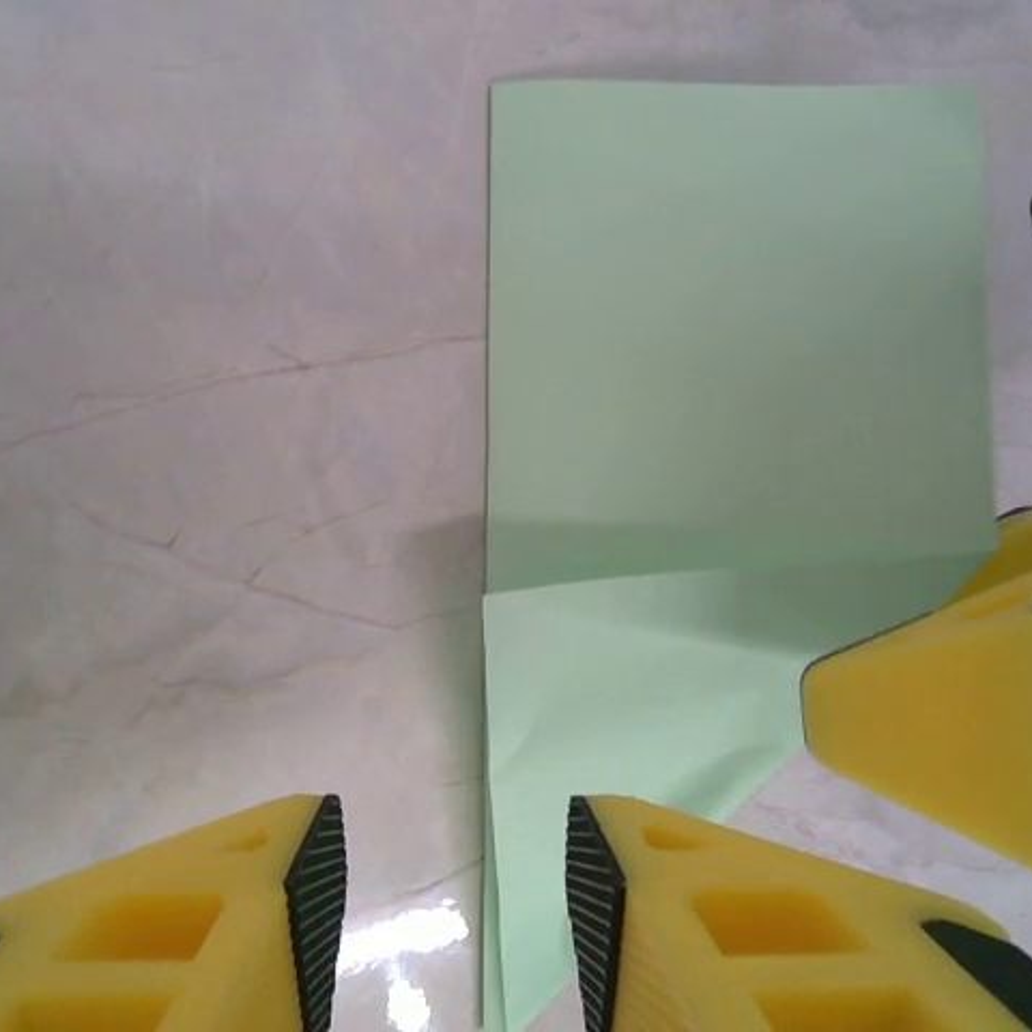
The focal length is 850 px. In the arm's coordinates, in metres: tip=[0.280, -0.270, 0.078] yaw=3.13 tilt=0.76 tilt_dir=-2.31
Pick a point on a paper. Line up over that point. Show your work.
Paper: at (740, 385)
Going straight down, the gripper lands at: (263, 753)
Gap right in the image ≈ 0.119 m
Gap up in the image ≈ 0.078 m
Image right, in the arm's axes = (cos(yaw), sin(yaw)) = (cos(3.13), sin(3.13)) = (-1.000, 0.012)
Image up, in the arm's axes = (-sin(yaw), cos(yaw)) = (-0.012, -1.000)
Move = gap right × image right + gap up × image up = 0.119 × (-1.000, 0.012) + 0.078 × (-0.012, -1.000) = (-0.120, -0.077) m
New position = tip + move = (0.280, -0.270) + (-0.120, -0.077) = (0.160, -0.347) m
Length of the move = √((-0.120)² + (-0.077)²) = 0.143 m
Already lined up (within 0.02 m)? 0.143 ≥ 0.02, so no
